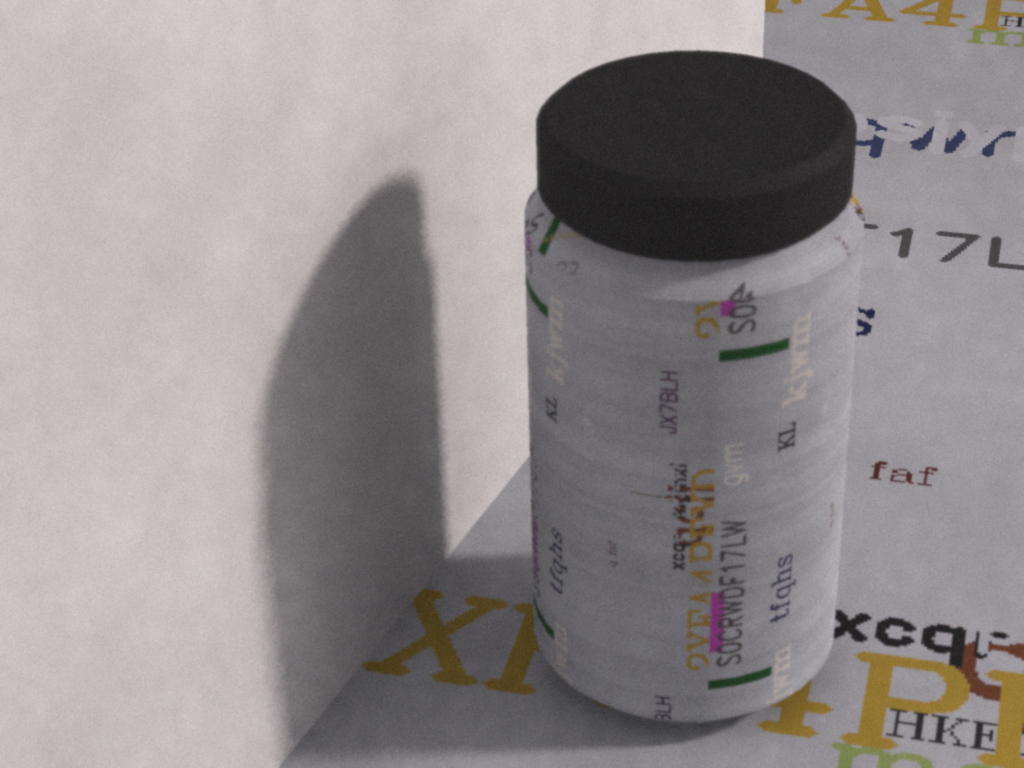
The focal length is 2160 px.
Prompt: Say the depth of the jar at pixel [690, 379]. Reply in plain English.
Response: The distance between the lens and the jar at pixel [690, 379] is 14.5 inches.

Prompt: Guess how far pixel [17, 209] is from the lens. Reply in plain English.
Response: Seen from the camera, pixel [17, 209] lies at a depth of 11.7 inches.

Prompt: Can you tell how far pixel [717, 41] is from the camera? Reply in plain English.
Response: The distance between the lens and pixel [717, 41] is 21.7 inches.

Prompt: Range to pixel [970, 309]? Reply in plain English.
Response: Relative to the camera, pixel [970, 309] sits at a depth of 21.4 inches.

